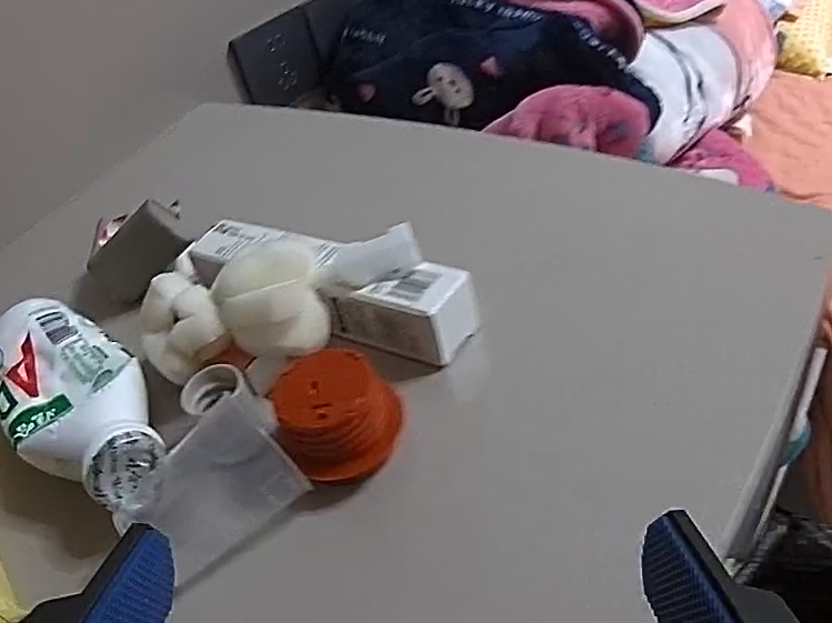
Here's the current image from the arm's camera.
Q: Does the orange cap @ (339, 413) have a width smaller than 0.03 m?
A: No.
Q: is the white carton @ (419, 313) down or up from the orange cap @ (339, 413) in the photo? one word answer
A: up
